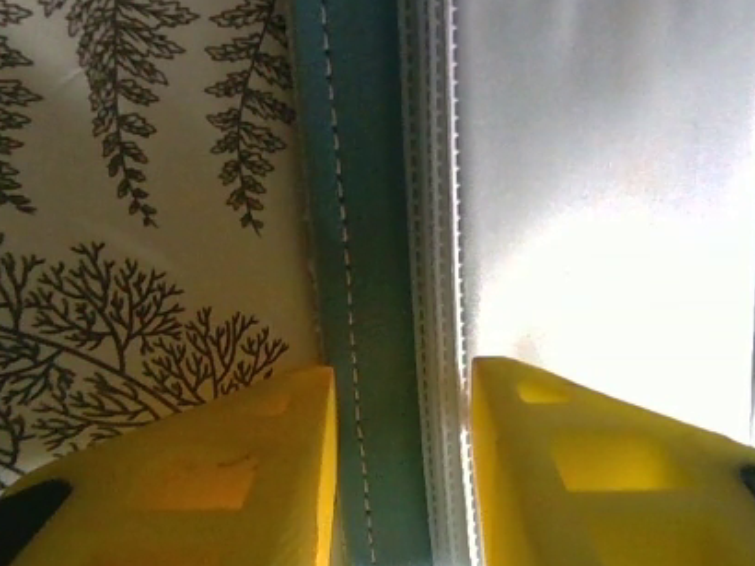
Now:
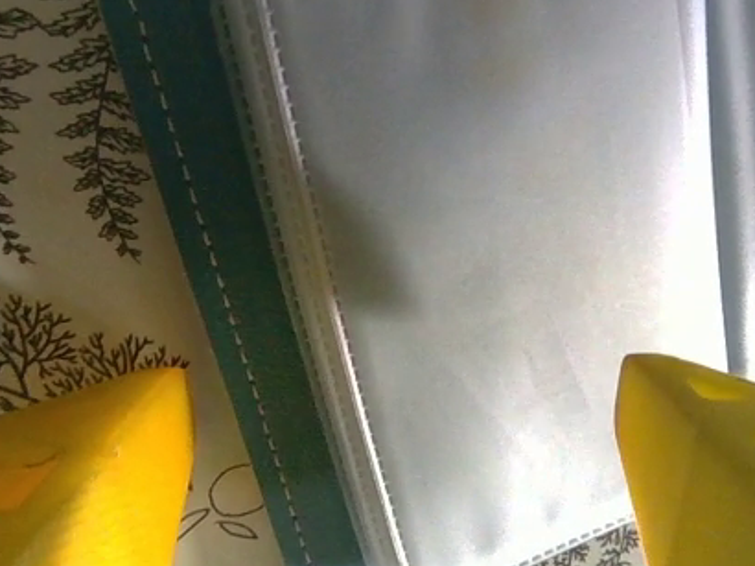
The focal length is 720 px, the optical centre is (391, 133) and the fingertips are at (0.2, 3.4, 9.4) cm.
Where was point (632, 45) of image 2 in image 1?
[725, 65]
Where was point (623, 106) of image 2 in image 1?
[711, 118]
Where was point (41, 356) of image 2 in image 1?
[146, 330]
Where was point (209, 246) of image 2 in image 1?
[343, 220]
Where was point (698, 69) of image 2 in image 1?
out of view
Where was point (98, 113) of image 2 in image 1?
[248, 74]
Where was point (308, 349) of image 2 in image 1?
[422, 338]
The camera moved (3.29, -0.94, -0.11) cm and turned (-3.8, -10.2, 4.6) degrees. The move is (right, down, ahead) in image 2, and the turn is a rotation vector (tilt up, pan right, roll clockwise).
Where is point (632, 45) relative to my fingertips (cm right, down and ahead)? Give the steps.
In image 1: (725, 65)
Lens distortion: small
With the camera's turn undone = (725, 65) rotated by (3.8, 10.2, -4.6) degrees = (892, -29)
Shift in x = 892 - 632 = 260 px
Pixels from centre = 892 - 391 = 501 px
Depth = (focal length × move right - pixels from centre × move ahead) / shift = (720 × 3.29 - 501 × (-0.11)) / 260 = (2368.8 - (-55.11)) / 260 = 2423.91 / 260 = 9.3 cm
Right of the camera = (x - centre x) × depth / focal length = (632 - 391) × 9.3 / 720 = 3.1 cm
Down from the camera = (y - centre y) × depth / focal length = (45 - 133) × 9.3 / 720 = -1.1 cm
Offset = (right, down, depth) - fingertips = (3.1, -1.1, 9.3) - (0.2, 3.4, 9.4) = (2.9, -4.5, -0.1) cm
Would closing now pinch that exact spot? no
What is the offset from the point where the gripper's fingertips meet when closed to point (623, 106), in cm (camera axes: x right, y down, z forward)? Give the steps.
In image 1: (711, 118)
Lens distortion: small
With the camera's turn undone = (711, 118) rotated by (3.8, 10.2, -4.6) degrees = (877, 32)
Shift in x = 877 - 623 = 254 px
Pixels from centre = 877 - 391 = 486 px
Depth = (focal length × move right - pixels from centre × move ahead) / shift = (720 × 3.29 - 486 × (-0.11)) / 254 = (2368.8 - (-53.46)) / 254 = 2422.26 / 254 = 9.5 cm
Right of the camera = (x - centre x) × depth / focal length = (623 - 391) × 9.5 / 720 = 3.1 cm
Down from the camera = (y - centre y) × depth / focal length = (106 - 133) × 9.5 / 720 = -0.4 cm
Offset = (right, down, depth) - fingertips = (3.1, -0.4, 9.5) - (0.2, 3.4, 9.4) = (2.9, -3.8, 0.1) cm
Would closing now pinch that exact spot? no
